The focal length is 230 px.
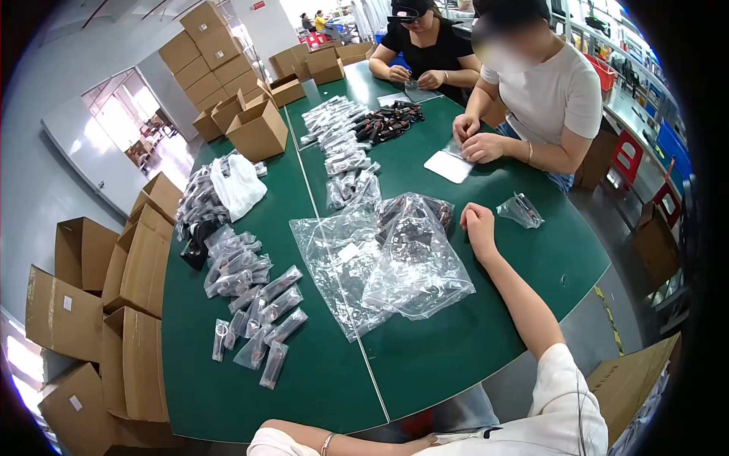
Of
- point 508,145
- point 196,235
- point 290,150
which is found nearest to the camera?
point 508,145

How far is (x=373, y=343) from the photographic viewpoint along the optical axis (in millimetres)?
372

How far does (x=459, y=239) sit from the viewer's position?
0.42 m

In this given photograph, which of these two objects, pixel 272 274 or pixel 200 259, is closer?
pixel 272 274

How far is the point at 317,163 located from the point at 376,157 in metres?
0.18

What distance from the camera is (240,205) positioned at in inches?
24.92

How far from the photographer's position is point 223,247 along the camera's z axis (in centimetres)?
54.7

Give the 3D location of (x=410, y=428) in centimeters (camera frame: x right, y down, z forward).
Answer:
(17.4, 49.9, 42.0)

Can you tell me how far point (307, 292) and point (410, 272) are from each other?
8.15 inches

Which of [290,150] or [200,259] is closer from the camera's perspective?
[200,259]

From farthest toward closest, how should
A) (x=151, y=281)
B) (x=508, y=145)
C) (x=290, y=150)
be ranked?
1. (x=151, y=281)
2. (x=290, y=150)
3. (x=508, y=145)

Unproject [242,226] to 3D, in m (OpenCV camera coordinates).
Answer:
(-0.289, -0.021, 0.635)

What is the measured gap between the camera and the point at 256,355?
39.5 cm

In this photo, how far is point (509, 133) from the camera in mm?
578

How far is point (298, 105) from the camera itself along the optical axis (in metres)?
1.05

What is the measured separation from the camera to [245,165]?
2.141 feet

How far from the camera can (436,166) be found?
0.53 m

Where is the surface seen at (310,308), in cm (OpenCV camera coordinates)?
(-6.2, 14.7, 43.9)

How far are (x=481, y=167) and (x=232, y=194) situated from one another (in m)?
0.70

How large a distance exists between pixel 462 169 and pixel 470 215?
18.8cm

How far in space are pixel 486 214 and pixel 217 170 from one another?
718mm

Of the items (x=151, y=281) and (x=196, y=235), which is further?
(x=151, y=281)

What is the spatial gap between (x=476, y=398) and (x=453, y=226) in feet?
1.28
